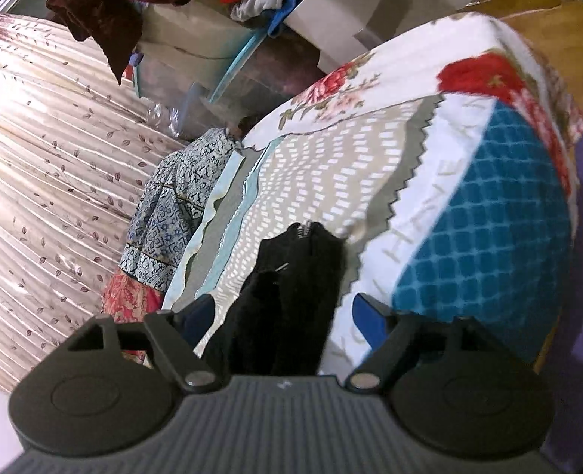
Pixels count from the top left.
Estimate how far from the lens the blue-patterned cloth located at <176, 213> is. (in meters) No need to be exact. about 0.70 m
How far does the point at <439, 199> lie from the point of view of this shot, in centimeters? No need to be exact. about 12 cm
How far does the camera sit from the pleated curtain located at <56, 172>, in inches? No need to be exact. about 38 in
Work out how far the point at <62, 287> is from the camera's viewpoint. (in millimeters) about 1049 mm
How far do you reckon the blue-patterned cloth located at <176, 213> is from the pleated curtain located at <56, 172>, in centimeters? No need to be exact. about 91 cm
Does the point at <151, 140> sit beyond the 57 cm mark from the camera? yes
